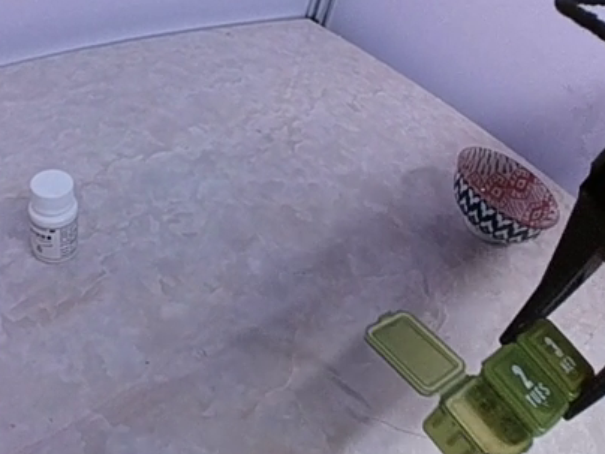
* **point [340, 131] depth from viewpoint:** 0.58 m
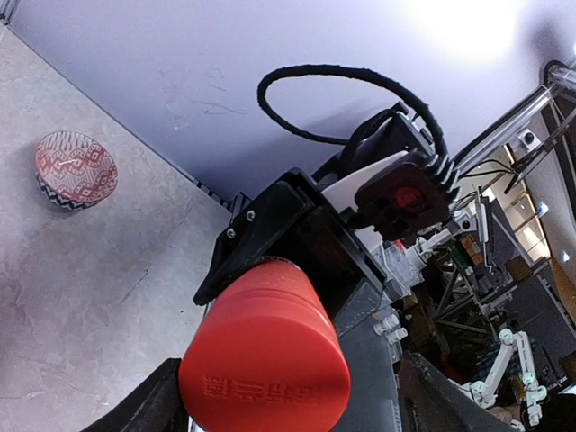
* **point [31, 58] depth from viewpoint:** 0.41 m
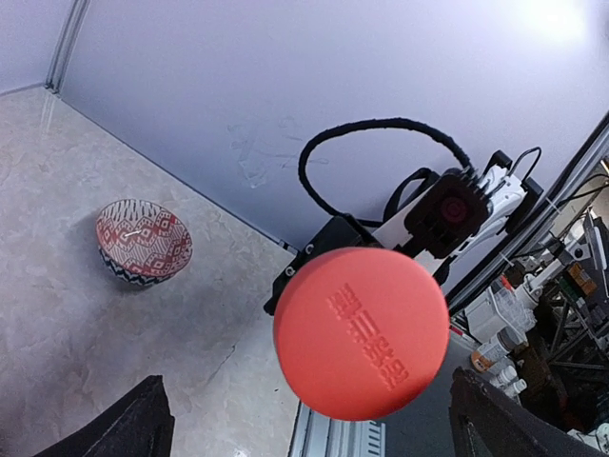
* **point [233, 438] depth from viewpoint:** 0.28 m
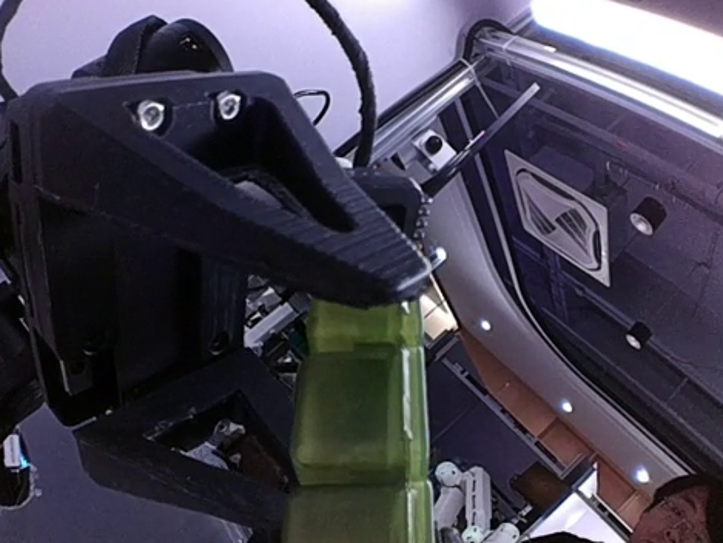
* **point [543, 369] depth from viewpoint:** 5.28 m
